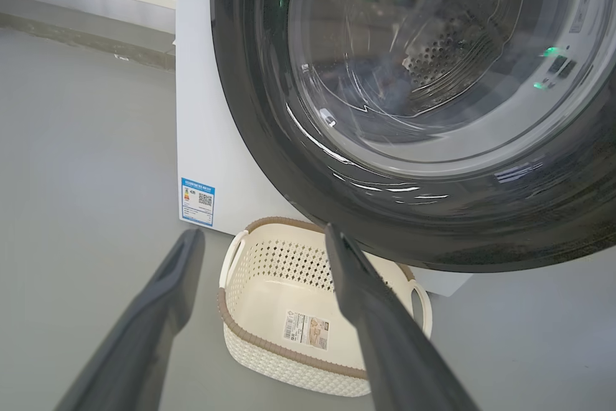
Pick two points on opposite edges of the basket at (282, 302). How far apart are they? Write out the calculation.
True size ≈ 23.8 cm
Endpoints: (262, 219), (303, 387)
Size in the image = √((303 - 262)² + (387 - 219)²) = 173 px
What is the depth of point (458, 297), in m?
0.61
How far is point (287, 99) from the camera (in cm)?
39.9
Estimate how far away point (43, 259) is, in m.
0.52
